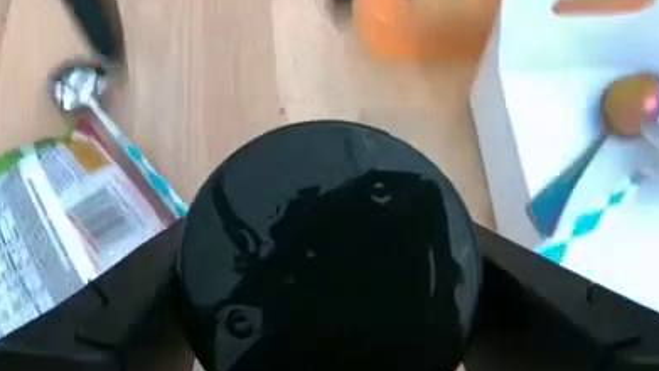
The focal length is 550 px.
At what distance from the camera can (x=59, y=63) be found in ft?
1.121

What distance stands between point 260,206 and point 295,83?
0.923 feet

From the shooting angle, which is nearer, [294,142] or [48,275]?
[294,142]

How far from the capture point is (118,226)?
0.268 metres

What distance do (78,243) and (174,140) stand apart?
0.095 metres

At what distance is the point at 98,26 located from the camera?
121mm

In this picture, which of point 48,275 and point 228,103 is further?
point 228,103

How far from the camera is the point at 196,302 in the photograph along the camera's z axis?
0.076 m

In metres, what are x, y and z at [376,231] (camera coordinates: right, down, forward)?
(0.006, 0.006, 0.079)

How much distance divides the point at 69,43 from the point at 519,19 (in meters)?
0.285

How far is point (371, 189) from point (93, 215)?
0.224 m

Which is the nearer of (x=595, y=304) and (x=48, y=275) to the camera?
(x=595, y=304)

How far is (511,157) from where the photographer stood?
0.944 ft

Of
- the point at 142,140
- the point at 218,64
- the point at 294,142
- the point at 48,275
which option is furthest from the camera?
the point at 218,64

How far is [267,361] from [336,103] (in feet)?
0.922

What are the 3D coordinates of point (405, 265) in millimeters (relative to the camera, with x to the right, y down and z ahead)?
(10, 11, 79)

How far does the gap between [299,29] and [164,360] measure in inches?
12.59

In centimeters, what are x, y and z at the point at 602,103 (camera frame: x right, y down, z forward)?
(16.5, -5.1, 34.9)

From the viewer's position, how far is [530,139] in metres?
0.344

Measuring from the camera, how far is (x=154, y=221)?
27.8 centimetres

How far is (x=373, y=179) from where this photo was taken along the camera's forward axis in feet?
0.262

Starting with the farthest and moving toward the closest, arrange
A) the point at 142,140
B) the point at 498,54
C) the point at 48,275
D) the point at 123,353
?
the point at 142,140, the point at 498,54, the point at 48,275, the point at 123,353

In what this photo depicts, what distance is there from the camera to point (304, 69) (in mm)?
355
